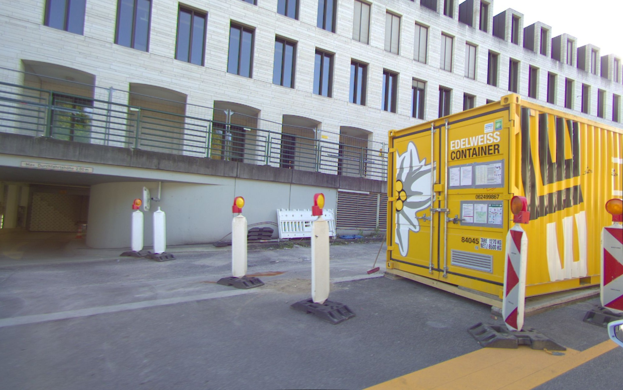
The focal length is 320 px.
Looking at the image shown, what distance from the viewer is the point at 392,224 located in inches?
243

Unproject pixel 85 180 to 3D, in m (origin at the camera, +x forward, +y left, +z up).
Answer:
(10.64, 7.61, 0.54)

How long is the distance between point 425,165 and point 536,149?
1.59 meters

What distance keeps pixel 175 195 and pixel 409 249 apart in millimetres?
7421

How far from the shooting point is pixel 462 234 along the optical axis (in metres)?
4.81

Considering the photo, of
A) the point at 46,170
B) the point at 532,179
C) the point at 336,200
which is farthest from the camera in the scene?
the point at 336,200

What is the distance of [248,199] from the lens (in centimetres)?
1073

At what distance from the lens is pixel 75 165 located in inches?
335

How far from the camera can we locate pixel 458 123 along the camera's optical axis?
493 cm

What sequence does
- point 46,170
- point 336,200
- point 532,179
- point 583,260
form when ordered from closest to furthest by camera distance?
point 532,179 < point 583,260 < point 46,170 < point 336,200

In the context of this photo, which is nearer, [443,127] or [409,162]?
[443,127]

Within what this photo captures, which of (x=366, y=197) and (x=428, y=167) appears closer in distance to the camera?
(x=428, y=167)

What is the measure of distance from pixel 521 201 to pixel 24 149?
10669 millimetres

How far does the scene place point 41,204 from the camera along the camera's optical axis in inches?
867

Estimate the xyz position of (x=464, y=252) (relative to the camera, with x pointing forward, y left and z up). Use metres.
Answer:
(4.74, -2.23, -0.79)

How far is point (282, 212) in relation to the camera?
11125mm

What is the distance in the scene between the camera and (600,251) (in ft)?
13.8

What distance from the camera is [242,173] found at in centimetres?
1051

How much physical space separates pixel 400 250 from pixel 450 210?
134 centimetres

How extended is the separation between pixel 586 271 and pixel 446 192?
2.58 metres

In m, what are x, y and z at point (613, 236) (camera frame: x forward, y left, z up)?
(4.33, -4.07, -0.51)

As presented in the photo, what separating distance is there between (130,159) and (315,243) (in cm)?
725

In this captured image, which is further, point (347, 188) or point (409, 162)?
point (347, 188)
